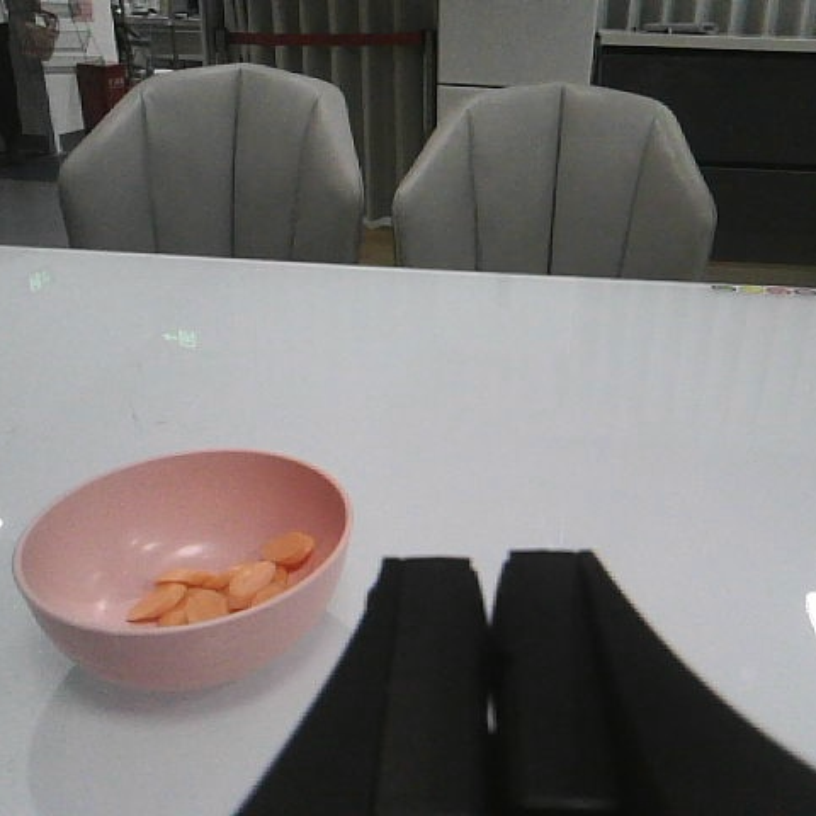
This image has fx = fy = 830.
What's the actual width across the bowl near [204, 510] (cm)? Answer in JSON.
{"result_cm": 12.1}
